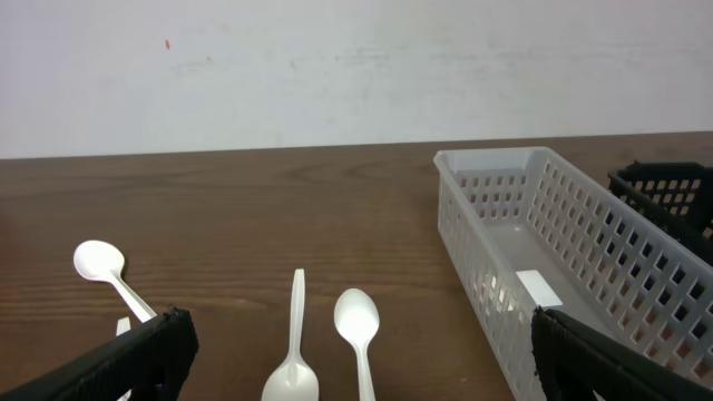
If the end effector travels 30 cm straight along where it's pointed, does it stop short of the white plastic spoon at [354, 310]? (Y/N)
N.
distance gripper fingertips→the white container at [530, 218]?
37.6 cm from the fingertips.
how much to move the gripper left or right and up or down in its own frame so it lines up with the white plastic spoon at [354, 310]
The gripper should go 0.4 cm left and 14.9 cm down.
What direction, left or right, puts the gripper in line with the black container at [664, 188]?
Right, that's it.
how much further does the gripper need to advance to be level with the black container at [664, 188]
Around 27.2 cm forward.
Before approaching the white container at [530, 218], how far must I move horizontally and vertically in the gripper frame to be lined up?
Aligning the claw with the white container at [530, 218] in the gripper's frame takes 19.7 cm right and 12.8 cm down.
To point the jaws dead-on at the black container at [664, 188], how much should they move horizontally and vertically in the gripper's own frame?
The alignment correction needed for the black container at [664, 188] in the end effector's frame is 31.9 cm right and 8.0 cm down.
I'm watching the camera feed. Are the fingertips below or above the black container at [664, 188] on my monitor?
In the image, the fingertips are below the black container at [664, 188].
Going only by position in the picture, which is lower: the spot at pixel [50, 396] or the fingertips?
The spot at pixel [50, 396] is lower in the picture.
